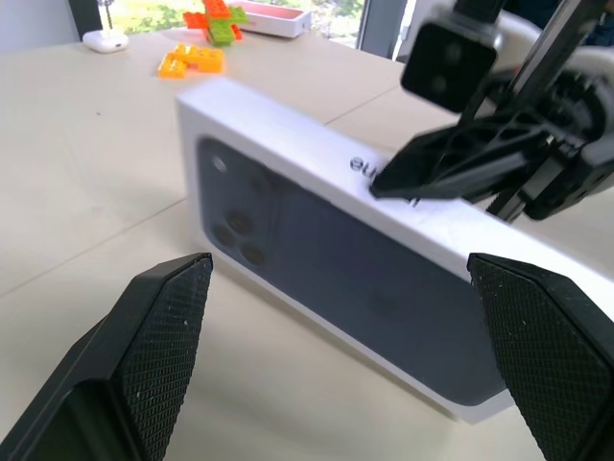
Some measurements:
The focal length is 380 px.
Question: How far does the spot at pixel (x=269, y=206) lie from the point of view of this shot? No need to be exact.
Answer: Roughly 0.16 m.

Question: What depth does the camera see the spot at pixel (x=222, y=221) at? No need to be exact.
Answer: Depth: 0.19 m.

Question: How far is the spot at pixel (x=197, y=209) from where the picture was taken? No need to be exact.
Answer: About 0.20 m.

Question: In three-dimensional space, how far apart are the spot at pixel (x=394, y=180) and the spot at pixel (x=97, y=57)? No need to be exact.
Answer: Close to 0.49 m.

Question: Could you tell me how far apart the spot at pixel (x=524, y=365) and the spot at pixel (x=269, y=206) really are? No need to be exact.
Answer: Around 0.11 m.

